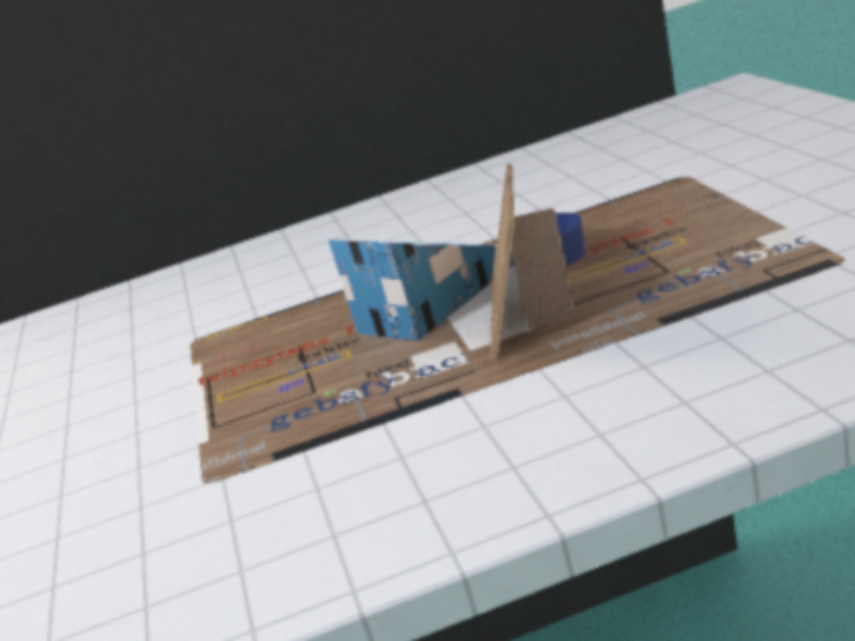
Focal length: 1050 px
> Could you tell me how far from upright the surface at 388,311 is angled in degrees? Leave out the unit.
0
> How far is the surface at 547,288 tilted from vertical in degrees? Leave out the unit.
0
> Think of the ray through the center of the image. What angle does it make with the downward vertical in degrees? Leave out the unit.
66
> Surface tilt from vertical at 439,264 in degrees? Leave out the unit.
0
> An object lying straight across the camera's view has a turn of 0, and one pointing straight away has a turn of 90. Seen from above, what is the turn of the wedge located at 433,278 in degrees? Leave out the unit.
52
